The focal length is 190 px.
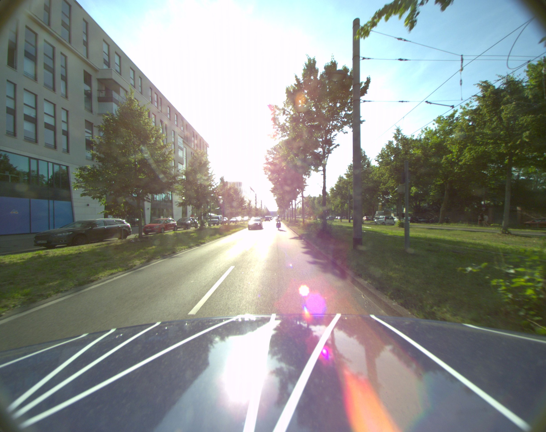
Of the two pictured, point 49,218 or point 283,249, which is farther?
point 49,218

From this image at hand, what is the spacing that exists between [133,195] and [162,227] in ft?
26.2

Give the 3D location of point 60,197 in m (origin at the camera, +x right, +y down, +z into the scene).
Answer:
(-21.78, -2.06, 19.51)

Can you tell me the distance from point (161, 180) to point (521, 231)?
3077cm

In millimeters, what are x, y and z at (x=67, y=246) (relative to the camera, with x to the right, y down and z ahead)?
(-10609, 1430, 9871)

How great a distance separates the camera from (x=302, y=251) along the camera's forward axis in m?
9.37

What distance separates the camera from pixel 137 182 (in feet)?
36.1

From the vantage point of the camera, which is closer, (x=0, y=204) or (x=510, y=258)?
(x=510, y=258)

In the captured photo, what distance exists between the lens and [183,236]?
1629 centimetres

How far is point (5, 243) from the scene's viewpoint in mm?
12612

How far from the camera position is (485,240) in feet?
38.5

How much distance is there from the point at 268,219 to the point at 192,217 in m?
25.6

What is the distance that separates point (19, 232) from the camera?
16399 mm

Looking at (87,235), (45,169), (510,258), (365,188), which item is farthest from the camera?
(365,188)

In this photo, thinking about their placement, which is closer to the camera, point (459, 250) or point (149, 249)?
point (459, 250)

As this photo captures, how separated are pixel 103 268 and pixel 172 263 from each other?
2.04 metres

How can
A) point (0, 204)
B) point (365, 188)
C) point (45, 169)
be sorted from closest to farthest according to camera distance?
point (0, 204) < point (45, 169) < point (365, 188)

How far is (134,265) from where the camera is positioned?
668cm

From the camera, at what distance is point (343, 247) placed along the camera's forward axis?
30.5 ft

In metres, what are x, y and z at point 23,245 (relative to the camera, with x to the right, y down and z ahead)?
(-15.40, 1.70, 11.77)

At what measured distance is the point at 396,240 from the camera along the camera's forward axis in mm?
12253

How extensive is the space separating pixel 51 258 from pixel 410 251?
47.3 feet

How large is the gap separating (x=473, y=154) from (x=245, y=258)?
53.7ft
